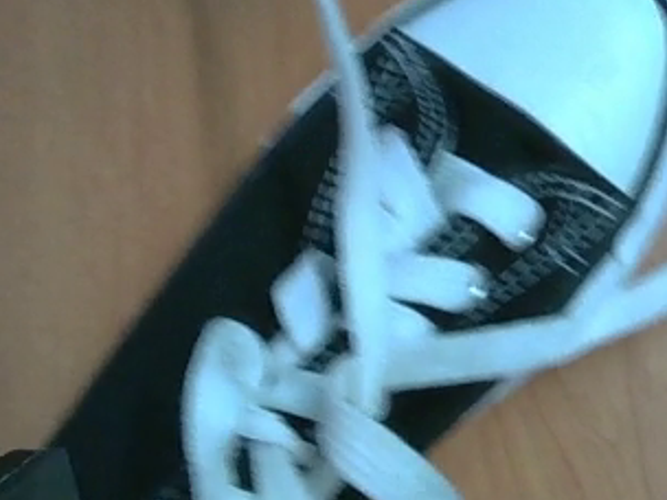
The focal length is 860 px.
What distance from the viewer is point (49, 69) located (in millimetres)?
267

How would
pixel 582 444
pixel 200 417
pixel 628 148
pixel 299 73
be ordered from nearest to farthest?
pixel 200 417
pixel 628 148
pixel 582 444
pixel 299 73

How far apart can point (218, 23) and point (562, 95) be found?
117mm

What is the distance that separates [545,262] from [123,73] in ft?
0.47

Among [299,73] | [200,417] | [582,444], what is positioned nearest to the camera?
[200,417]

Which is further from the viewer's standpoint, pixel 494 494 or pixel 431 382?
pixel 494 494

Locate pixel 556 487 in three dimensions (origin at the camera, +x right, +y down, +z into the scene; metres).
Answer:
(0.054, 0.058, 0.206)

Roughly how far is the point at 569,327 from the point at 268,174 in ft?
0.27

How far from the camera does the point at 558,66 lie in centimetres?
18.9

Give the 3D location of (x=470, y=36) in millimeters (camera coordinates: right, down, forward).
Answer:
(33, -51, 200)

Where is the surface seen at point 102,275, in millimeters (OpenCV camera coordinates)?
(-62, 6, 246)

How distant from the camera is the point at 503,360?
176mm

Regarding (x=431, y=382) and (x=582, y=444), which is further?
(x=582, y=444)

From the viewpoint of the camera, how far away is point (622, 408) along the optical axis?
207 millimetres

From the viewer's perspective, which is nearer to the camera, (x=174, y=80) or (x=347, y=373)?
(x=347, y=373)

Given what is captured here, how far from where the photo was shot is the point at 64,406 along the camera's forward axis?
0.782ft

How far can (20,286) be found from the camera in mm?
250

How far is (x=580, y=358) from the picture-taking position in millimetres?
212

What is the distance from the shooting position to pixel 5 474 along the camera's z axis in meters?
0.09

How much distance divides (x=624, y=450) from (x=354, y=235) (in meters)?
0.09

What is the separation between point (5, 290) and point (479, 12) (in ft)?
0.49

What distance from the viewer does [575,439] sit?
20.8 centimetres

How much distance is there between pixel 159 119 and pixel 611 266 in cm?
13.7
